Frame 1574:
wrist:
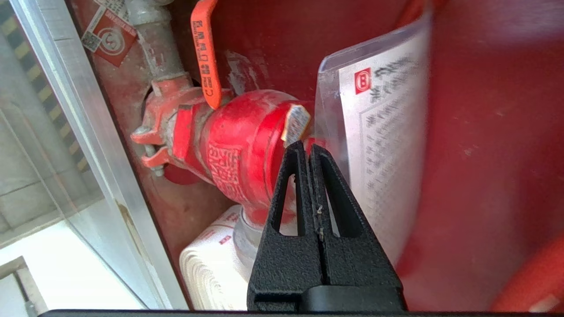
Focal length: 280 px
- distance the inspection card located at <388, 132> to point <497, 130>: 10 cm
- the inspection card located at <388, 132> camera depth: 16 cm
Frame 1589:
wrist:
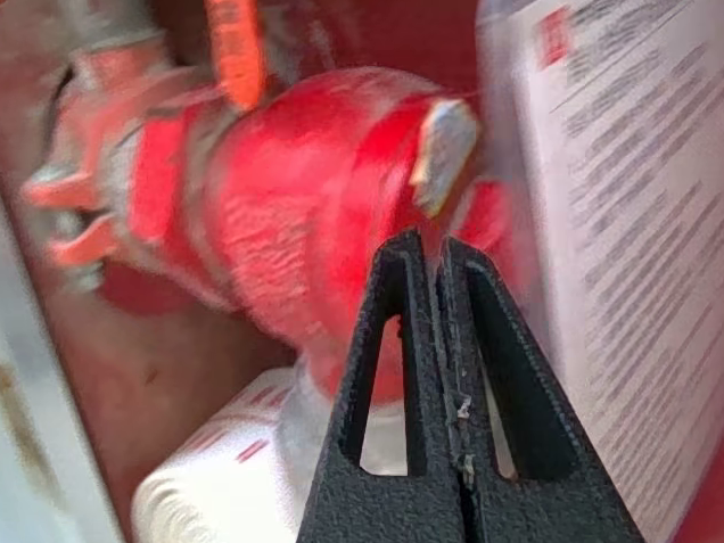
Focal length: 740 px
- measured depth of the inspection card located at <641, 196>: 17 cm
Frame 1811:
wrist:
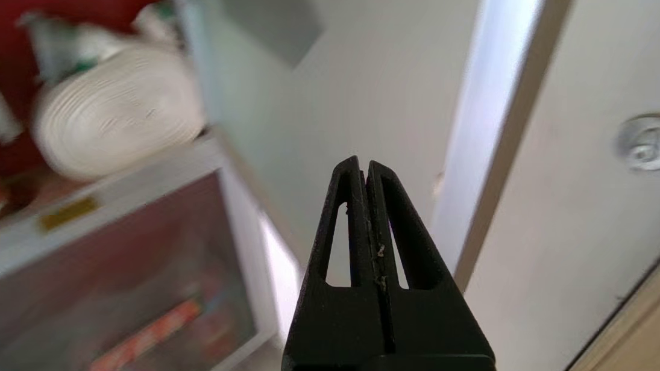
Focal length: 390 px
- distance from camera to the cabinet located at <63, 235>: 66 cm
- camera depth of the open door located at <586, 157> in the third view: 37 cm
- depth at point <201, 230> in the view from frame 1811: 88 cm
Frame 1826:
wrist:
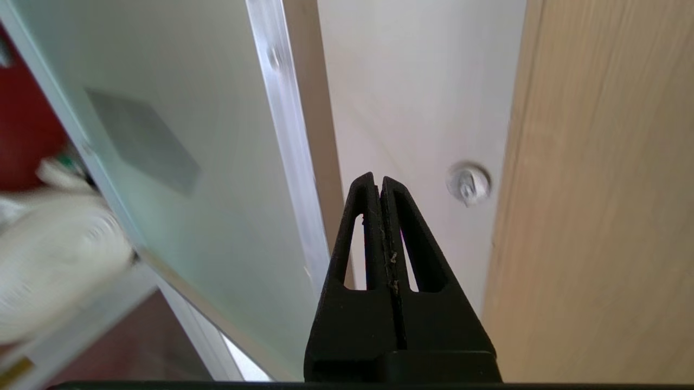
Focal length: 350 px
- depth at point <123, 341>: 73 cm
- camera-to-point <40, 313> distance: 62 cm
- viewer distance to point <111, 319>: 70 cm
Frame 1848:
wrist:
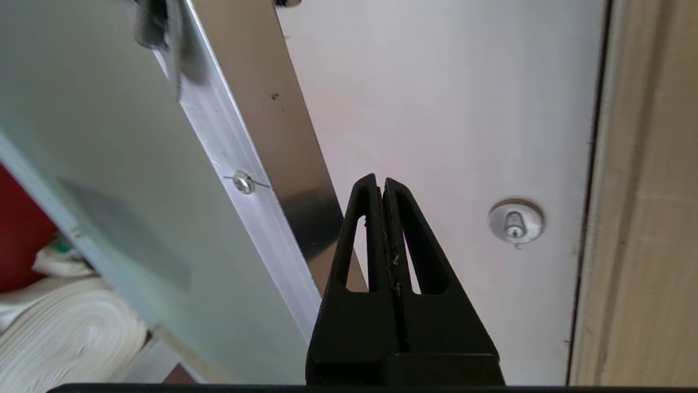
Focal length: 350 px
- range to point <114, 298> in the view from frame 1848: 64 cm
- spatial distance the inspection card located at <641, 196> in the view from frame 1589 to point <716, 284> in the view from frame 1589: 8 cm
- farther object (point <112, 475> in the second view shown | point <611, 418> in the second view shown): point <112, 475> in the second view shown
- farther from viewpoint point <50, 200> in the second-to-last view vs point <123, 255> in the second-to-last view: point <123, 255> in the second-to-last view
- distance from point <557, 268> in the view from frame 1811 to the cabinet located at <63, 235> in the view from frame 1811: 74 cm
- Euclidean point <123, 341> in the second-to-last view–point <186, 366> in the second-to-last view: 21 cm
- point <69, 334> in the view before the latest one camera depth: 63 cm
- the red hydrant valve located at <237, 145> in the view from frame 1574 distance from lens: 21 cm
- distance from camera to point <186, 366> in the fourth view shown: 89 cm
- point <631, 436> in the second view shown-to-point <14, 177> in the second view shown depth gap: 14 cm
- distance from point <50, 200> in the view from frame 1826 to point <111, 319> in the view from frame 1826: 26 cm
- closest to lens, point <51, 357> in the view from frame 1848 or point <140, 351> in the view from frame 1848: point <51, 357> in the view from frame 1848
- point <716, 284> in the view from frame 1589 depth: 23 cm
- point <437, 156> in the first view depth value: 24 cm
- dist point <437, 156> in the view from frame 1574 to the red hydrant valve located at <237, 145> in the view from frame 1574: 16 cm
